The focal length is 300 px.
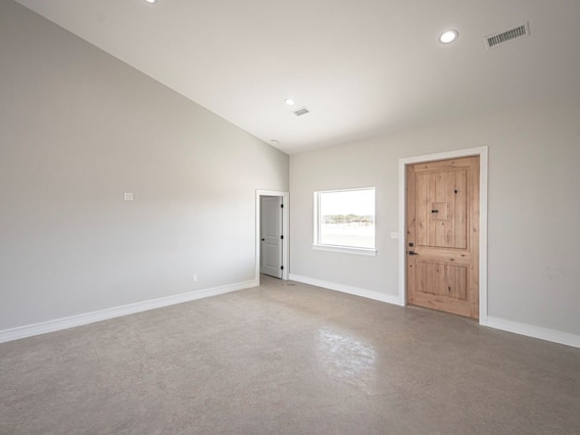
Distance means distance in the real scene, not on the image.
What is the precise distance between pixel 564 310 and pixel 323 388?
9.79 feet

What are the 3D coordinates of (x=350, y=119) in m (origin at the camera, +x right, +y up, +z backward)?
(0.94, 1.52, -4.65)

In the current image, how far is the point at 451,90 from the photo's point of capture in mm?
3589

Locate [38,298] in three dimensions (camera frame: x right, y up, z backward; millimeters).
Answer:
(-3170, -1021, -3612)

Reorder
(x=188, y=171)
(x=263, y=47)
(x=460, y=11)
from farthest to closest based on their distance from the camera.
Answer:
(x=188, y=171) > (x=263, y=47) > (x=460, y=11)

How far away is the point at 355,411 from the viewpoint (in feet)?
7.30

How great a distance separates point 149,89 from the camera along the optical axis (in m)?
4.52

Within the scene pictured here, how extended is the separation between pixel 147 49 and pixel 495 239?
5190 millimetres

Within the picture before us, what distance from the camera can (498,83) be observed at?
3359 mm

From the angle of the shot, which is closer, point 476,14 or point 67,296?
point 476,14

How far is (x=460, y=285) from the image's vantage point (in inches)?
169

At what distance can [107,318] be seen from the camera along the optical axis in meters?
4.13

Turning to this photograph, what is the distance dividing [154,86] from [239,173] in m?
2.00

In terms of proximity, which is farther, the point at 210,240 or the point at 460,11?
the point at 210,240

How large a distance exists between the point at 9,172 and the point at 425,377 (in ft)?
16.5

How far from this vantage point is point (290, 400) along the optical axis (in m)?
2.33

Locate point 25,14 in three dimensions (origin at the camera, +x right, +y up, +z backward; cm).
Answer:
(-324, 247, -350)

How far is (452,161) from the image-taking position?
4313mm

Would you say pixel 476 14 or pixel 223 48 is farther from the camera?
pixel 223 48

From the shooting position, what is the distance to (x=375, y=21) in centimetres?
282

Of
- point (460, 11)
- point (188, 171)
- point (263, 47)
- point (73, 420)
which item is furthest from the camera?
point (188, 171)

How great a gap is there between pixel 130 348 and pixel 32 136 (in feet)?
9.37

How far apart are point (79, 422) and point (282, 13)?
387 cm
